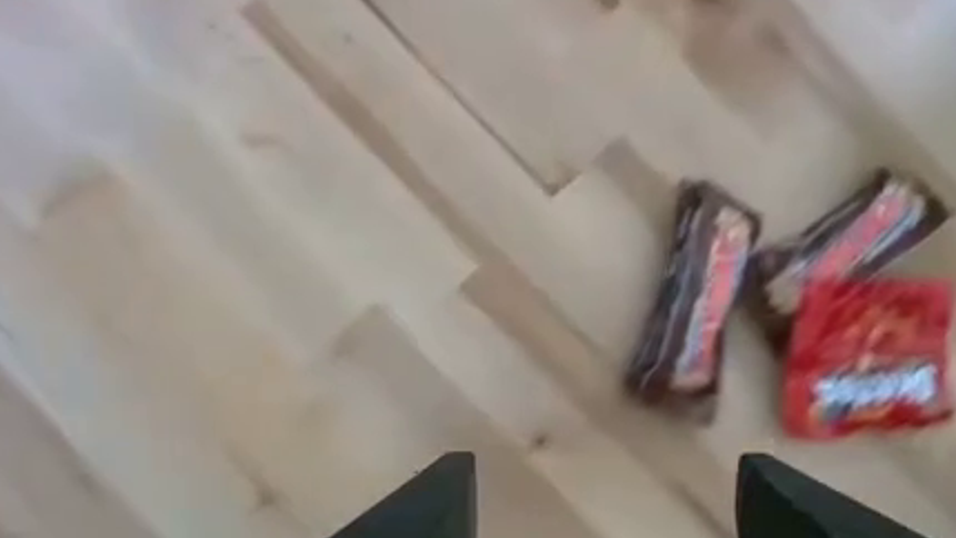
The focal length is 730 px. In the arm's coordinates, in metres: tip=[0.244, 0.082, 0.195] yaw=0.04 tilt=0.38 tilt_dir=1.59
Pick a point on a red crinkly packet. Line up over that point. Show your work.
Red crinkly packet: pixel (868, 345)
Going straight down, the gripper lands at: (578, 422)
Error right in the image ~ 0.126 m
Error up in the image ~ 0.033 m
Image right, in the arm's axes = (cos(yaw), sin(yaw)) = (cos(0.04), sin(0.04)) = (0.999, 0.040)
Image up, in the arm's axes = (-sin(yaw), cos(yaw)) = (-0.040, 0.999)
Move = error right * image right + error up * image up = 0.126 * (0.999, 0.040) + 0.033 * (-0.040, 0.999) = (0.125, 0.038) m
Target = tip + move = (0.244, 0.082) + (0.125, 0.038) = (0.369, 0.120) m
Distance to move = sqrt(0.125**2 + 0.038**2) = 0.131 m
Already lined up (within 0.02 m)? 0.131 >= 0.02, so no
